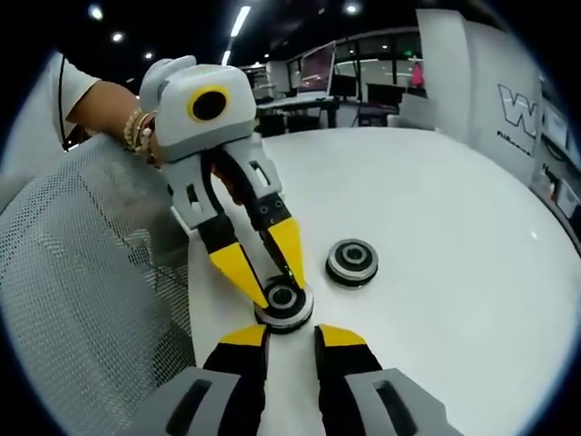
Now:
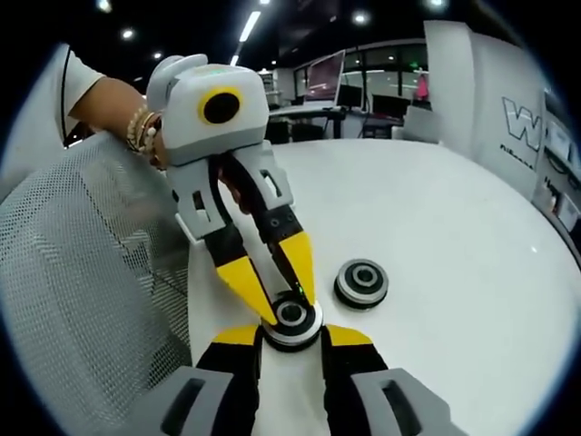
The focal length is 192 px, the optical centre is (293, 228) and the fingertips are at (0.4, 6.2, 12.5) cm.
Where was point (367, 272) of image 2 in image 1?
[356, 251]
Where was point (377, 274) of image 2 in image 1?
[366, 252]
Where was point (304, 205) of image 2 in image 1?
[297, 193]
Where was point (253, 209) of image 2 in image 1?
[245, 199]
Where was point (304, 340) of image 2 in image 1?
[295, 322]
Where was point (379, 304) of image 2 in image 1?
[369, 281]
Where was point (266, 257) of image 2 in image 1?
[258, 244]
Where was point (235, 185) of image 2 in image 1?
[228, 178]
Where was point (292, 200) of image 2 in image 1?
[281, 188]
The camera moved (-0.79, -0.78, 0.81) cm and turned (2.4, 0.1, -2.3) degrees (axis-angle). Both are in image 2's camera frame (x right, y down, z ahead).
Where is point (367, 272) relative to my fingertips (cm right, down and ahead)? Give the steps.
In image 1: (356, 251)
Lens distortion: too large to triangulate
Depth by eye ~ 13.8 cm
Right of the camera ~ 5.7 cm
Down from the camera ~ 3.4 cm
From the fingertips = (right, down, depth) - fingertips = (5.7, 3.4, 13.8) - (0.4, 6.2, 12.5) = (5.3, -2.8, 1.3) cm
Between the fingers? no
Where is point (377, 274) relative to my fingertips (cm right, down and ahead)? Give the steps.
In image 1: (366, 252)
Lens distortion: too large to triangulate
Depth by eye ~ 13.6 cm
Right of the camera ~ 6.5 cm
Down from the camera ~ 3.6 cm
From the fingertips = (right, down, depth) - fingertips = (6.5, 3.6, 13.6) - (0.4, 6.2, 12.5) = (6.1, -2.6, 1.1) cm
Between the fingers? no
